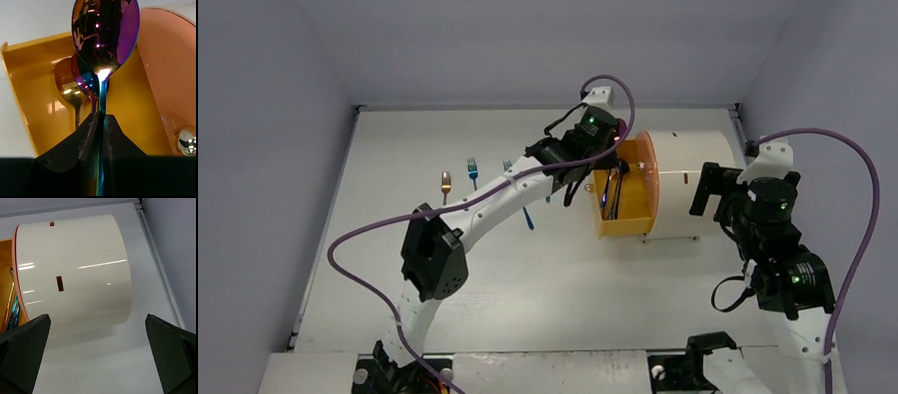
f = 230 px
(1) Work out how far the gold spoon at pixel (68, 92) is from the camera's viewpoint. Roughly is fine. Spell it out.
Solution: Twenty-three centimetres.
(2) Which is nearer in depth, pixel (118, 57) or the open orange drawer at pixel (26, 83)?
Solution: Pixel (118, 57).
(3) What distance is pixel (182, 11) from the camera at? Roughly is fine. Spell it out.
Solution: Fifteen centimetres.
